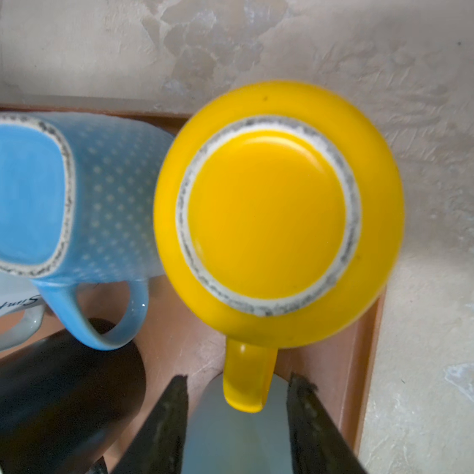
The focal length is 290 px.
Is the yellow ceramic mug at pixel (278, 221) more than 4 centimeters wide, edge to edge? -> Yep
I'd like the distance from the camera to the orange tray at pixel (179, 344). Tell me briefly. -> Somewhere near 19.9 centimeters.
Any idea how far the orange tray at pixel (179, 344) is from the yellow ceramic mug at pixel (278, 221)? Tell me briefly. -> Approximately 15.1 centimeters.
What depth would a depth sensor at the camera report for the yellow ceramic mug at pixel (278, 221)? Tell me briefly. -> 7.9 centimeters from the camera.
